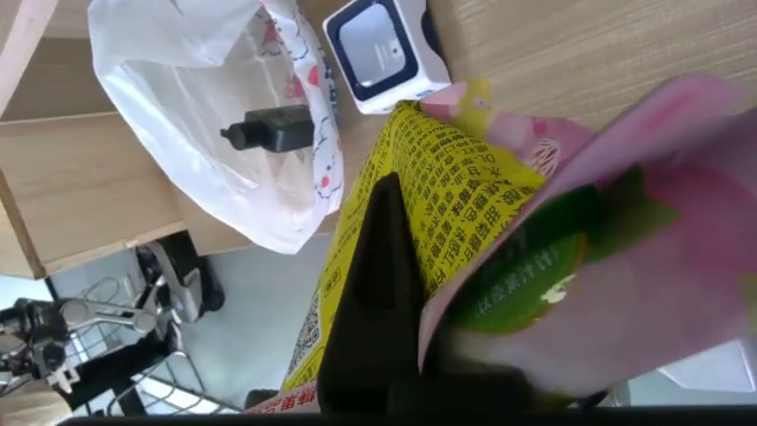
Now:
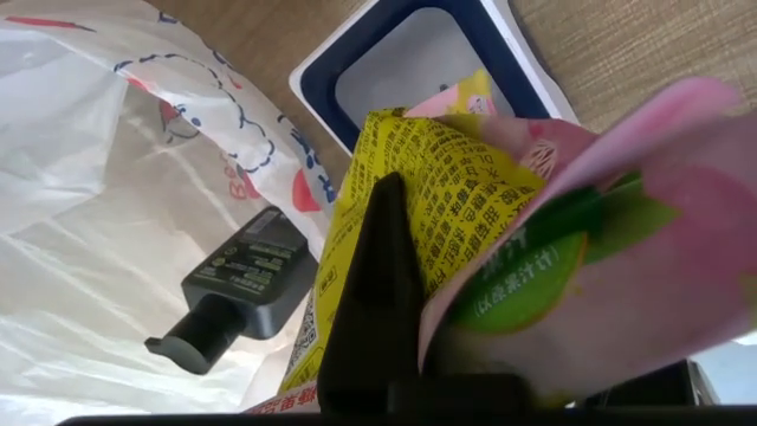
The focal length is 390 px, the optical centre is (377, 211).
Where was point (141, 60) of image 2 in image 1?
out of view
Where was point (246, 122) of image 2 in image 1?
[299, 35]
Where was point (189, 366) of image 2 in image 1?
[237, 143]
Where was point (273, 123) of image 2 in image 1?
[313, 43]
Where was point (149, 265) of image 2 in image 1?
[228, 118]
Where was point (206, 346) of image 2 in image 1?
[248, 136]
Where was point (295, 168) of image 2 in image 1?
[315, 65]
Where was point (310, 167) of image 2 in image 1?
[324, 73]
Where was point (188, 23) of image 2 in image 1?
out of view
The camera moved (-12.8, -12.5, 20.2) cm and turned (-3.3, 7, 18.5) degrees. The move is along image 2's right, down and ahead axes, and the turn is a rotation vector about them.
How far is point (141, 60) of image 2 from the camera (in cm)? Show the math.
In image 1: out of view, so can't triangulate
Estimated depth ≈ 16.4 cm
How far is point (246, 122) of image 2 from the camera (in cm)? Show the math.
In image 1: (299, 35)
Lens distortion: small
Without the rotation = (299, 35) rotated by (3.3, -7, -18.5) degrees = (186, 44)
Shift in y = 44 - 122 = -78 px
Pixels from centre = 44 - 211 = -167 px
Depth = (focal length × move down - pixels from centre × move ahead) / shift = (390 × (-12.5) - (-167) × 20.2) / (-78) = (-4875 - (-3373.4)) / (-78) = -1501.6 / (-78) = 19.3 cm
